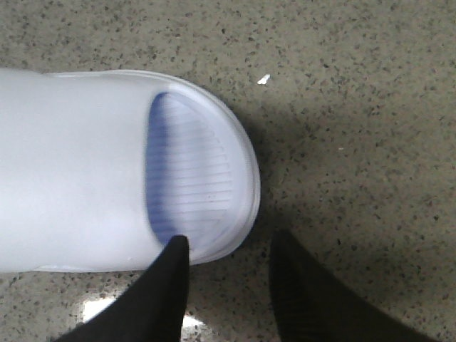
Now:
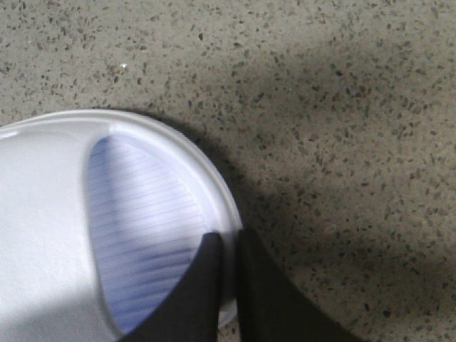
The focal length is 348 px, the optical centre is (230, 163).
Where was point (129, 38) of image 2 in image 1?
[167, 27]
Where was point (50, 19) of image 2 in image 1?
[106, 8]
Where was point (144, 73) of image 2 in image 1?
[177, 54]
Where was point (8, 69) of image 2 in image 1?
[67, 42]
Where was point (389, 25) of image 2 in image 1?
[365, 34]
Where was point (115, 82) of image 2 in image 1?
[153, 58]
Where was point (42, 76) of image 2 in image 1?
[95, 49]
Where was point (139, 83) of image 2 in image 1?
[172, 61]
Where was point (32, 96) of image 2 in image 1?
[85, 64]
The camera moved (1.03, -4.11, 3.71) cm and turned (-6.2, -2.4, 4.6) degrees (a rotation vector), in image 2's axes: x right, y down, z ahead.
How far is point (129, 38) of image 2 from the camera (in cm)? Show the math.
Same point in image 1: (167, 27)
Lens distortion: small
Without the rotation = (167, 27) rotated by (6.2, 2.4, -4.6) degrees = (167, -12)
Disparity in y = -12 - 38 = -50 px
Pixels from centre = -12 - 163 = -175 px
Depth = (focal length · move down - pixels from centre · move ahead) / disparity = (348 · (-4.11) - (-175) · 3.71) / (-50) = (-1430.28 - (-649.25)) / (-50) = -781.03 / (-50) = 15.6 cm
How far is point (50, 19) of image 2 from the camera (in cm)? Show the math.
Same point in image 1: (106, 8)
Lens distortion: small
Without the rotation = (106, 8) rotated by (6.2, 2.4, -4.6) degrees = (102, -26)
Disparity in x = 102 - 50 = 52 px
Pixels from centre = 102 - 230 = -128 px
Depth = (focal length · move right - pixels from centre · move ahead) / disparity = (348 · 1.03 - (-128) · 3.71) / 52 = (358.44 - (-474.88)) / 52 = 833.32 / 52 = 16.0 cm
